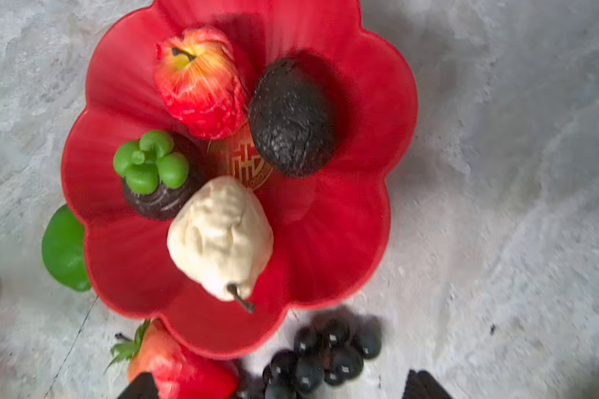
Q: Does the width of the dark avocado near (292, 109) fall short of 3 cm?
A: no
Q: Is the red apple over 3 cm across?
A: yes
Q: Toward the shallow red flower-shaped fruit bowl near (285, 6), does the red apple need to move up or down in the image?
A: up
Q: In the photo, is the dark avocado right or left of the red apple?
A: right
